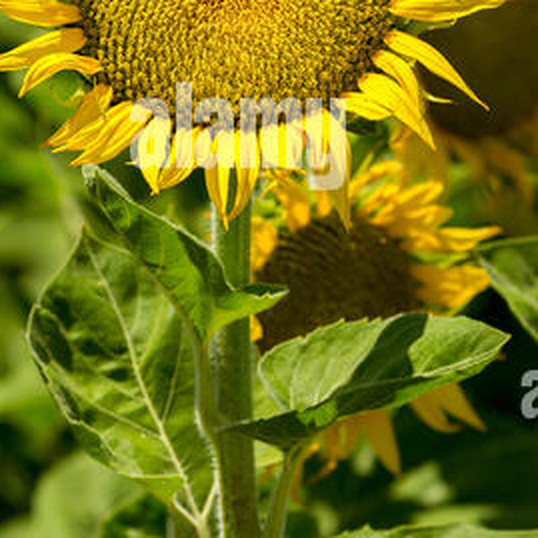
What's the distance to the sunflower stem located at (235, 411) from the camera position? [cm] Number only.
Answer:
99.8
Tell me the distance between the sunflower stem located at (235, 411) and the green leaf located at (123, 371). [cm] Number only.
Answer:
7.8
